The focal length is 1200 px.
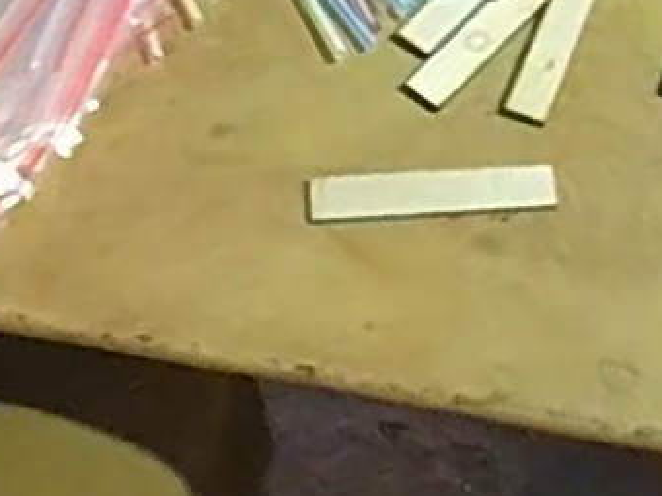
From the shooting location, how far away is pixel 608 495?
3.481 feet

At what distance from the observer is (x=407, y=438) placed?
112.1 cm

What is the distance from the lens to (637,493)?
41.52 inches

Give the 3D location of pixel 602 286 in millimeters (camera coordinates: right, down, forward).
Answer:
(86, 12, 373)

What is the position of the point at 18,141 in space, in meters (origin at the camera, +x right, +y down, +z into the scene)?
(-0.099, -0.034, 0.392)

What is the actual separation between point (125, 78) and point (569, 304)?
0.17 m

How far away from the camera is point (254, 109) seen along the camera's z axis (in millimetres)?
412

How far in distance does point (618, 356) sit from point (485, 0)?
0.14 metres

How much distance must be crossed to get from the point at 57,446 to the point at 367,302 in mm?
135

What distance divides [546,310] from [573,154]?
0.06 metres

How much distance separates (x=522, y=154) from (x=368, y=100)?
5.6cm

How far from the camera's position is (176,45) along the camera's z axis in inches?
16.68

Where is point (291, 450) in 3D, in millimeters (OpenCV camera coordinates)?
(-37, 190, 1127)

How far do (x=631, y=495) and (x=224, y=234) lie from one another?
0.77m

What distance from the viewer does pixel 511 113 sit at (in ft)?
1.33

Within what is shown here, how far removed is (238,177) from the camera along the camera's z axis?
0.40 meters

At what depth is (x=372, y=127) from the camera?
1.328 feet

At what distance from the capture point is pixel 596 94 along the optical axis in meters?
0.41

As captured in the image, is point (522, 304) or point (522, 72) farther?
point (522, 72)

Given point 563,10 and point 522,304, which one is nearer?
point 522,304
